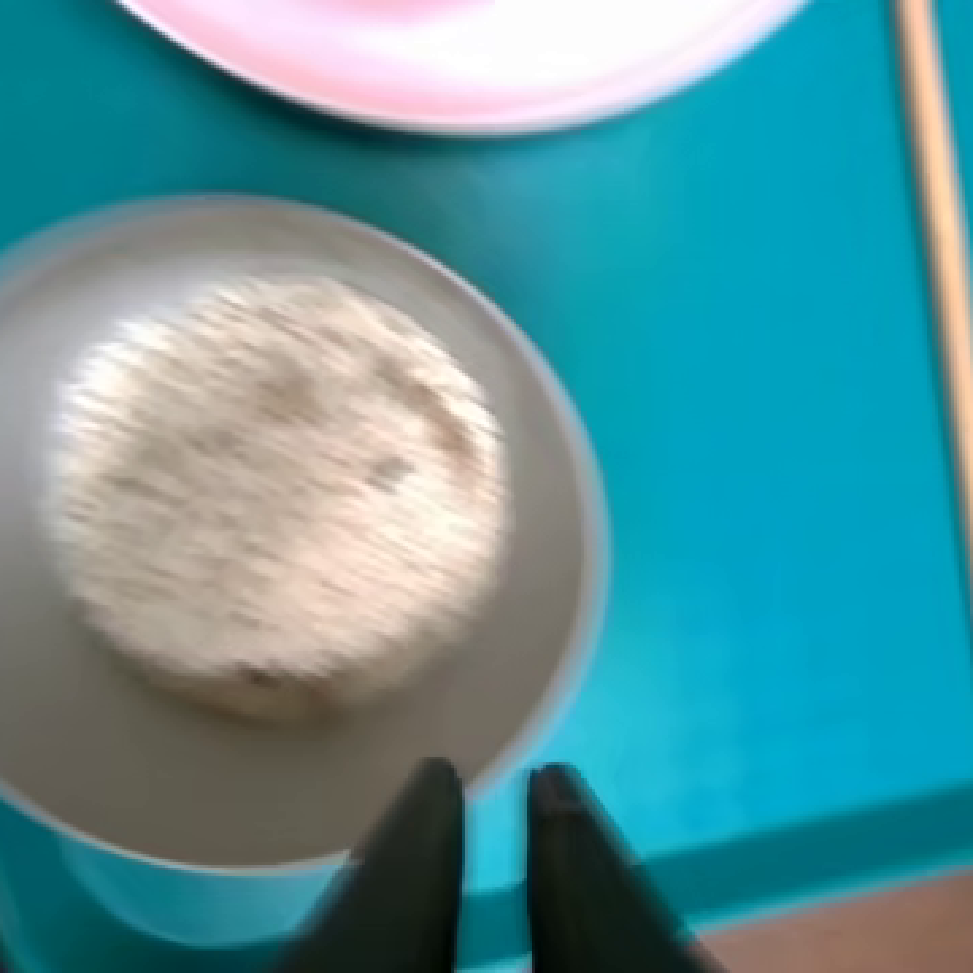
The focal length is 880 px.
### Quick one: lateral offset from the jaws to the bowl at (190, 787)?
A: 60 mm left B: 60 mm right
A

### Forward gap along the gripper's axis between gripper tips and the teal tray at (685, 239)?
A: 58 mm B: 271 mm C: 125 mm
C

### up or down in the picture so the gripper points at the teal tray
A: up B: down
A

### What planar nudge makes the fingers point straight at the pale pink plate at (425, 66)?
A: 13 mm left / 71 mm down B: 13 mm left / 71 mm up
B

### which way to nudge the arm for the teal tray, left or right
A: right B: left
A

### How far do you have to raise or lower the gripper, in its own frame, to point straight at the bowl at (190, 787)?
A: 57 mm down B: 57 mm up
A

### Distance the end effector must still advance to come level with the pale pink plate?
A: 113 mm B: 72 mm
A

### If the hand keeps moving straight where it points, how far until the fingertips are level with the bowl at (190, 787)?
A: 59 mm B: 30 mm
A

